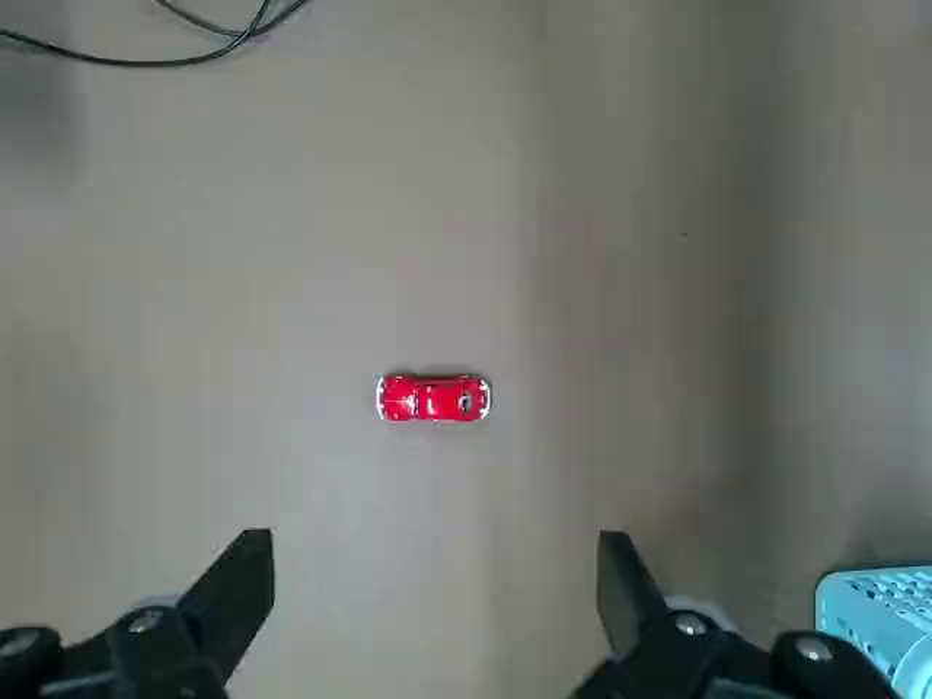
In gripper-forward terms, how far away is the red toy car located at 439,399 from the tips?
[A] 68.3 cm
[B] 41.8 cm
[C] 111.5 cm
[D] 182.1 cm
B
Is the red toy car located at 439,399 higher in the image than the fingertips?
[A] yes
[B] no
A
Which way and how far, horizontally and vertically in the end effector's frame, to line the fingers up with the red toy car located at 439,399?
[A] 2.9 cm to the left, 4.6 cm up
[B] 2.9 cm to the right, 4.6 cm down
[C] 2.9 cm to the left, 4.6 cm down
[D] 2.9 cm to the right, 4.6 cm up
C
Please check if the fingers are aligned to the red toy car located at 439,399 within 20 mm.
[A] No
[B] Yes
A
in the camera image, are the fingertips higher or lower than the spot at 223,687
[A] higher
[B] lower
A
